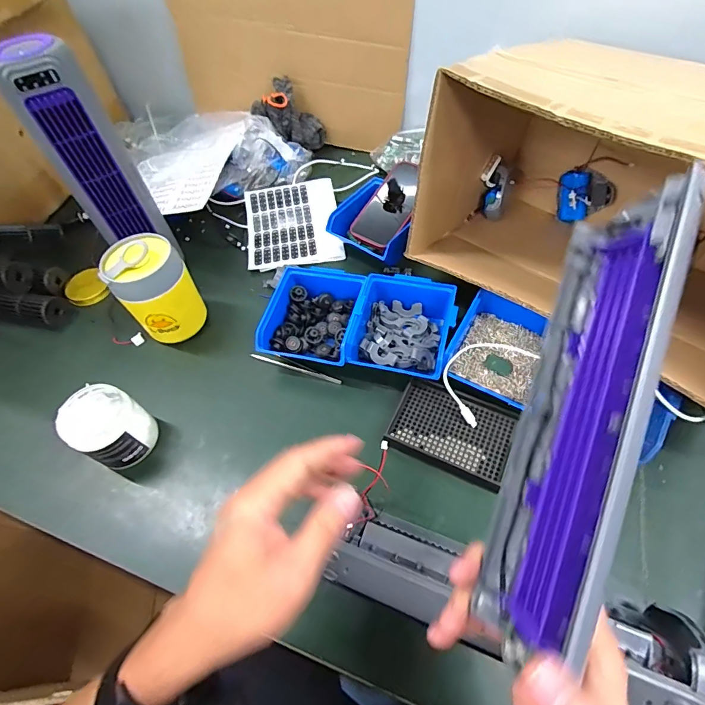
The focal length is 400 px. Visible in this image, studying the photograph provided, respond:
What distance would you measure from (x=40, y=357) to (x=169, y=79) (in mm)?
658

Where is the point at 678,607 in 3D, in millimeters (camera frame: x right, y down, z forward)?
(297, 233, 369)

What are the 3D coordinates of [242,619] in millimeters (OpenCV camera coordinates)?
(-65, 158, 239)

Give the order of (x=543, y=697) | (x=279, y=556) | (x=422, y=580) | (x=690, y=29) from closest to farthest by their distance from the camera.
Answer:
1. (x=543, y=697)
2. (x=279, y=556)
3. (x=422, y=580)
4. (x=690, y=29)

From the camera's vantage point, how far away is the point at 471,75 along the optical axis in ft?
1.27

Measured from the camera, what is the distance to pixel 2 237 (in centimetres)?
66.6

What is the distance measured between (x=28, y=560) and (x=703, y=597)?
3.635 ft

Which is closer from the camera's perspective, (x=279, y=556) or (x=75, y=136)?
(x=279, y=556)

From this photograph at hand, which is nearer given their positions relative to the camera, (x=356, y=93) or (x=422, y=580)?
(x=422, y=580)

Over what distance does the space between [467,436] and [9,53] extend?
2.056ft

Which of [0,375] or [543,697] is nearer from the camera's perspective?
[543,697]

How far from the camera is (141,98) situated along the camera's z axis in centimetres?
90.5

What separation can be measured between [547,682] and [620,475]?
93mm

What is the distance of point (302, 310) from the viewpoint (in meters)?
0.57

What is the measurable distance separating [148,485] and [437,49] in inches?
35.32

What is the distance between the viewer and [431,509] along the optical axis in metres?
0.43

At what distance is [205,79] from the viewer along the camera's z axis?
824mm

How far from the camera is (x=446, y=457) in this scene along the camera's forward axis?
1.481 ft

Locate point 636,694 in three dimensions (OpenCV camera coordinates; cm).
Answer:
(20.5, 24.7, 29.3)

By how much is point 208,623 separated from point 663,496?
1.482 feet

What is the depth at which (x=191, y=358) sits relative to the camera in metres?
0.58

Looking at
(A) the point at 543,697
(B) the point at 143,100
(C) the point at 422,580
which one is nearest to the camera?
(A) the point at 543,697

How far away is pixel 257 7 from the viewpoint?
72.3cm
